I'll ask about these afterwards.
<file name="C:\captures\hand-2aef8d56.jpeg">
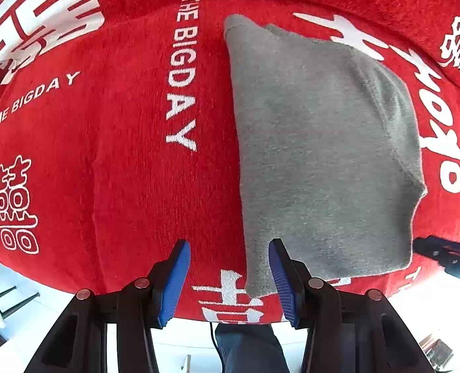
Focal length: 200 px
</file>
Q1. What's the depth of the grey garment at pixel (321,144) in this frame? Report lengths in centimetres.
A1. 16.8

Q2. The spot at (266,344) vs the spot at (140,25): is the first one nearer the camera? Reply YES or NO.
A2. NO

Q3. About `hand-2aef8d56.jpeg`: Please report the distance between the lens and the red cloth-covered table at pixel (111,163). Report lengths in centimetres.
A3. 23.9

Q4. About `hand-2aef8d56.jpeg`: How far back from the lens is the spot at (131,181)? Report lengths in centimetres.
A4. 23.3

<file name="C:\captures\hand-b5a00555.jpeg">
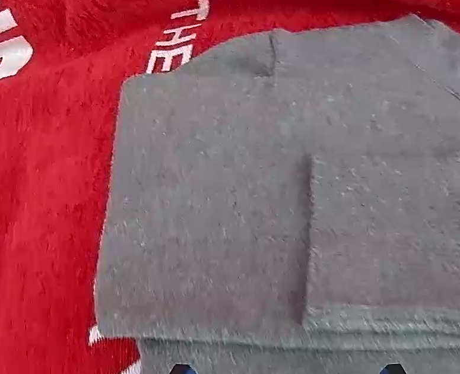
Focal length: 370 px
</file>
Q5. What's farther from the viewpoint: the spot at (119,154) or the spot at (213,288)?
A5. spot at (119,154)

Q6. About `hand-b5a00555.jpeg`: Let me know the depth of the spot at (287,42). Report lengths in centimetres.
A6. 21.5

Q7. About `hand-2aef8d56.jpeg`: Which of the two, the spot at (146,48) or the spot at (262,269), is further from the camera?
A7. spot at (146,48)

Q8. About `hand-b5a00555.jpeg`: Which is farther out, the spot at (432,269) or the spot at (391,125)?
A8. spot at (391,125)

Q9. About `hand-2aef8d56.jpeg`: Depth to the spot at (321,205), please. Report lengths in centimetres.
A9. 16.7

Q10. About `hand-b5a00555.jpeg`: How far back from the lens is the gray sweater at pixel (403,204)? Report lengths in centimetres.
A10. 15.4

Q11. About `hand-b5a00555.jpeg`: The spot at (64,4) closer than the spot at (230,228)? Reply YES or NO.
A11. NO

